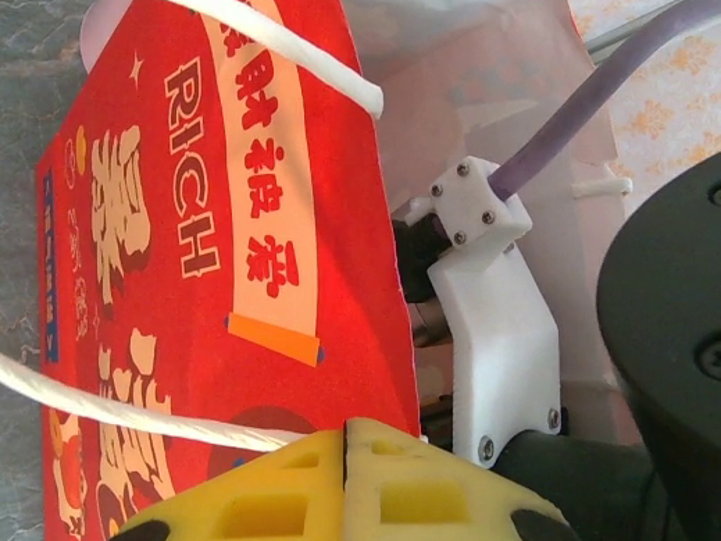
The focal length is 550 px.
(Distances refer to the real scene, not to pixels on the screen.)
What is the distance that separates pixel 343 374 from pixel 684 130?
2.549 feet

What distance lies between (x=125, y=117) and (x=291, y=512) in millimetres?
181

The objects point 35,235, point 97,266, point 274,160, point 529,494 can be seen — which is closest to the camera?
point 529,494

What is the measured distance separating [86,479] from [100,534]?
0.024 meters

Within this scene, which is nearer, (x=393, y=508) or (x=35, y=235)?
(x=393, y=508)

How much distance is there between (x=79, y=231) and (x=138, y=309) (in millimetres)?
73

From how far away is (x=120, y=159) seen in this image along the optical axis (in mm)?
209

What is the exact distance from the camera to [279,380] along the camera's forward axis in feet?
0.457

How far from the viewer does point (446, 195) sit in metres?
0.160

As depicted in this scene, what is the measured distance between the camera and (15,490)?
0.913 feet

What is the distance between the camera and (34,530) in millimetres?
281

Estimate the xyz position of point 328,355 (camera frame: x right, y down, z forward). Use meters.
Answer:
(-0.007, 0.019, 0.127)

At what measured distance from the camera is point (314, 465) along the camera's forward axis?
76mm

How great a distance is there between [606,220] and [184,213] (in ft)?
0.500

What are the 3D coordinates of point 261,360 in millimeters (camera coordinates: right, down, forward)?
(-26, 24, 144)

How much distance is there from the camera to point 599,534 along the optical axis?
0.117 m

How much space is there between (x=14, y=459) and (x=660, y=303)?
0.316 meters

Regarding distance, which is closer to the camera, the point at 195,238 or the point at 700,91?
the point at 195,238

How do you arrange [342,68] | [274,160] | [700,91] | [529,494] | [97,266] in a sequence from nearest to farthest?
[529,494] → [342,68] → [274,160] → [97,266] → [700,91]

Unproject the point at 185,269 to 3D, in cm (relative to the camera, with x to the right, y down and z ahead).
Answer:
(-5.6, -0.1, 17.2)

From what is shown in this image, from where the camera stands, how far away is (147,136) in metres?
0.191

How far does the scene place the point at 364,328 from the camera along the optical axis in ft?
0.391

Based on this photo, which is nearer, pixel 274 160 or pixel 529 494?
pixel 529 494
